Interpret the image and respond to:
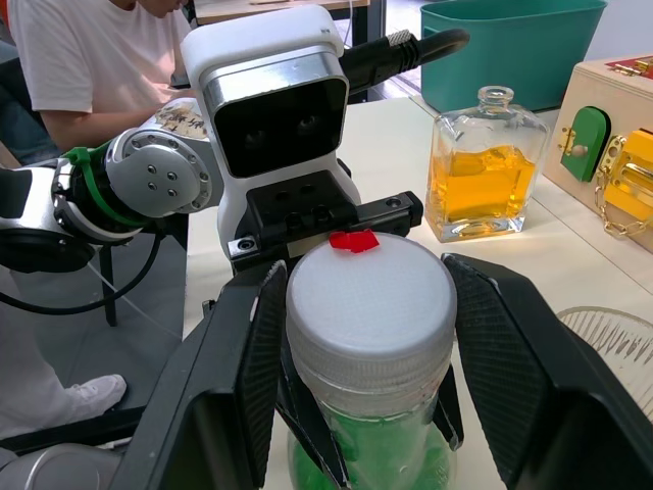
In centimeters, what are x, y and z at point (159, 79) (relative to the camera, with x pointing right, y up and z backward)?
(-40.7, 40.5, -97.9)

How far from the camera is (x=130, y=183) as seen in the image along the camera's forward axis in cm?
23.3

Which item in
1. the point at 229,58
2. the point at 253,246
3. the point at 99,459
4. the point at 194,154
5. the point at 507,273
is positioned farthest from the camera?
the point at 99,459

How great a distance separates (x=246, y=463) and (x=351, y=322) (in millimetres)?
32

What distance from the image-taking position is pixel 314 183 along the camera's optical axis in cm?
14.2

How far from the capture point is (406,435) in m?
0.10

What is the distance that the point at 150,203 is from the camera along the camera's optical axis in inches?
9.58

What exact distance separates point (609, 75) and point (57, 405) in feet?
4.19

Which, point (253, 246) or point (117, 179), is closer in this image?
point (253, 246)

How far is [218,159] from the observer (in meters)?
0.13

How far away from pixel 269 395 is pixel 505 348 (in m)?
0.04

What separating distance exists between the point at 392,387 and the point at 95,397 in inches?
49.98

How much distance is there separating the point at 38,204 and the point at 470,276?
28.0 centimetres

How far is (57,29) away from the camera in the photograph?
0.82 meters

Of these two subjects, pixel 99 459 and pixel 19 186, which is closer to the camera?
pixel 19 186

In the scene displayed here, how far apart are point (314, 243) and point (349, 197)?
0.02 m

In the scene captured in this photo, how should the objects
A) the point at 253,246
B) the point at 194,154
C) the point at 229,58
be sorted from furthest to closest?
the point at 194,154, the point at 253,246, the point at 229,58

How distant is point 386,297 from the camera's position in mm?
87

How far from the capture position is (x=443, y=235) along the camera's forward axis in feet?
1.32

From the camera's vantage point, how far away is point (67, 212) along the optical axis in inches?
9.86

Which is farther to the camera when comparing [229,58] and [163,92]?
[163,92]

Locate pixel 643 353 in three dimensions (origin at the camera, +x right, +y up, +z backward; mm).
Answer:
(164, -57, -201)

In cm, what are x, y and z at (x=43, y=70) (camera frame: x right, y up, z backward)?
(-59.1, 36.2, -83.1)
